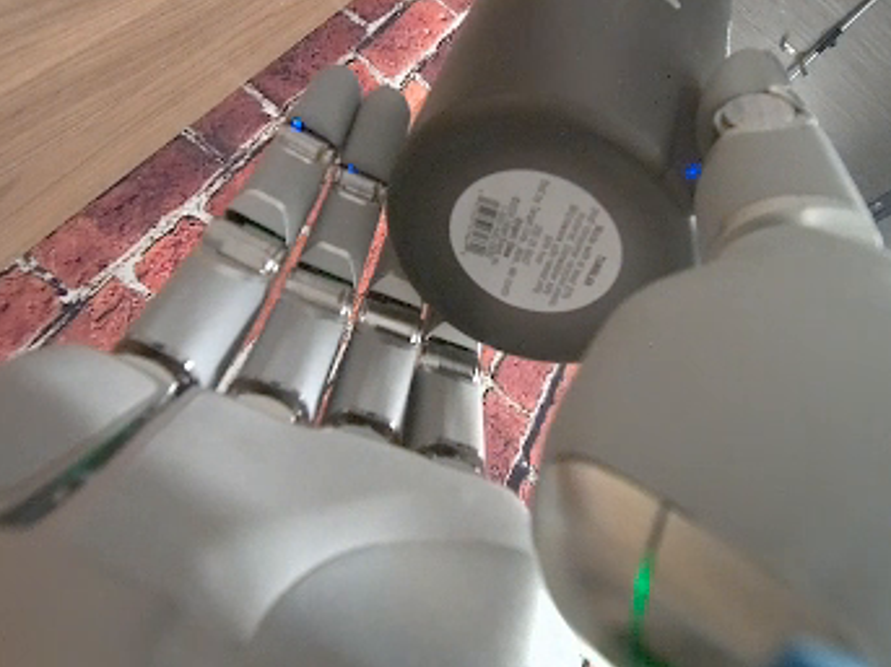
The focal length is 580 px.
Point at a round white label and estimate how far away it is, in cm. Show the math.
Location: (531, 268)
Edge pixels: (536, 172), (536, 310)
Size in the image = 310 − 172 = 138 px
Real size ≈ 2.7 cm
Depth = focal length × real size ÷ size in the image = 580 × 2.7 ÷ 138 = 11.3 cm
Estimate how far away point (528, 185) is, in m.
0.10
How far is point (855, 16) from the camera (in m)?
1.78
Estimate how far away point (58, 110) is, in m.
0.42
